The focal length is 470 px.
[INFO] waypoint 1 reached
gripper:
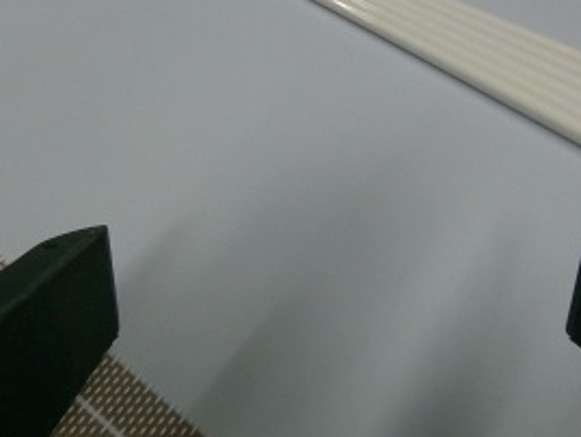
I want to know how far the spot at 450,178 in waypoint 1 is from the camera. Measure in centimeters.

15.2 cm

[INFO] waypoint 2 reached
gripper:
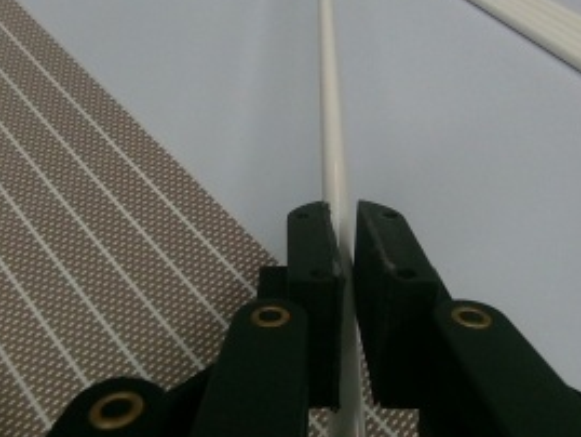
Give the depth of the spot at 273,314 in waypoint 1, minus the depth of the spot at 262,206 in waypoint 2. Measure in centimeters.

-2.9 cm

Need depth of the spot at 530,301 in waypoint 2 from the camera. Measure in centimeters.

14.5 cm

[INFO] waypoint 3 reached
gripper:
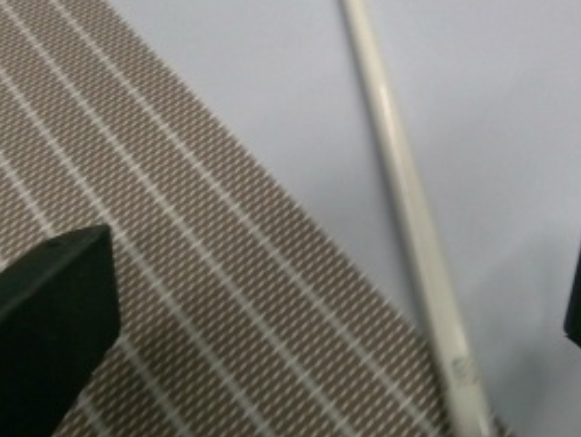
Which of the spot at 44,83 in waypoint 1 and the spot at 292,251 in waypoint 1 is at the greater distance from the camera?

The spot at 44,83 in waypoint 1

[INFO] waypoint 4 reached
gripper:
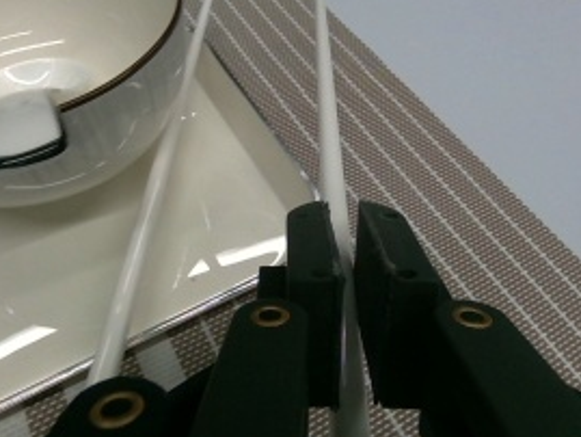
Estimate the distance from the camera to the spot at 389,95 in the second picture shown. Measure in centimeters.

18.5 cm

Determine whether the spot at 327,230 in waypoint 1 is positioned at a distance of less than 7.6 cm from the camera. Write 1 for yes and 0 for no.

0

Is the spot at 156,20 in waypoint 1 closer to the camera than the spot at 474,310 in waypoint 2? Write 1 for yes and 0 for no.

0

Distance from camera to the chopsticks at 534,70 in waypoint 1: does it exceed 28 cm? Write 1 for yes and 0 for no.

0

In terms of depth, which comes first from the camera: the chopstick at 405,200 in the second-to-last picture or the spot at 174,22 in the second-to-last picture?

The chopstick at 405,200 in the second-to-last picture

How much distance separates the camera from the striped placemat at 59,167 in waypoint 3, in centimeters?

12.3 cm

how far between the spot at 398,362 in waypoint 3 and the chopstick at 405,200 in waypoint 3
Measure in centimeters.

4.0 cm

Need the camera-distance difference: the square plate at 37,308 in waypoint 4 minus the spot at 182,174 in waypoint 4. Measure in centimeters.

-3.4 cm

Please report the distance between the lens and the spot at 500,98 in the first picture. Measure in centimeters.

16.7 cm

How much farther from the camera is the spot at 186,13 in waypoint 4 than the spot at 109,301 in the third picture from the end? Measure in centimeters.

11.7 cm

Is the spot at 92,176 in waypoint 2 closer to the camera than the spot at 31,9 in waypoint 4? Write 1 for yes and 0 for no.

1

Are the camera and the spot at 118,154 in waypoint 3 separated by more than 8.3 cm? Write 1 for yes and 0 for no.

1

